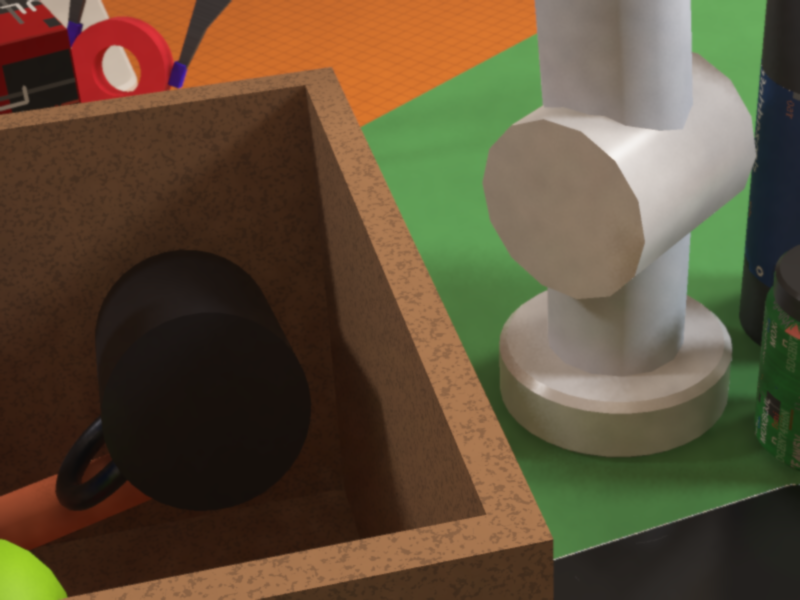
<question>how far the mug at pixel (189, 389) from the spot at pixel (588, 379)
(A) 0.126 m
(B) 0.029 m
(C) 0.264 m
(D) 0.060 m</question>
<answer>(C) 0.264 m</answer>
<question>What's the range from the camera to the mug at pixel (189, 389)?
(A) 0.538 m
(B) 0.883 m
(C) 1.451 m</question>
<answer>(A) 0.538 m</answer>
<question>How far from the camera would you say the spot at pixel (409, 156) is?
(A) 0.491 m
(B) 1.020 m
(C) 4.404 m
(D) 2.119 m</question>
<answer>(B) 1.020 m</answer>
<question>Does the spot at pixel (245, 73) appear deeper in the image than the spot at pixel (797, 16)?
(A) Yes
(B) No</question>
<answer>(A) Yes</answer>
